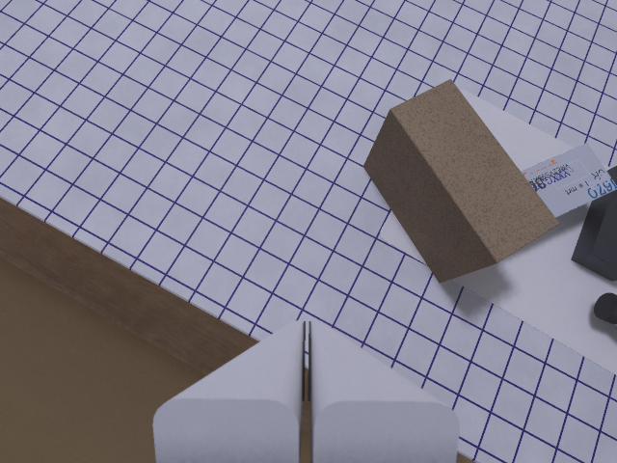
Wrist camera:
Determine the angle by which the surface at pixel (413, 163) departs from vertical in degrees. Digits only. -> 0
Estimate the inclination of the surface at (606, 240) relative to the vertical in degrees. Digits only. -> 90
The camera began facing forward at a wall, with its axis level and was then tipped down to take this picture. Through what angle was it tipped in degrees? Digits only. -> 74
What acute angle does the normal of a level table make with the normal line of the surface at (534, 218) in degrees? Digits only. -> 0
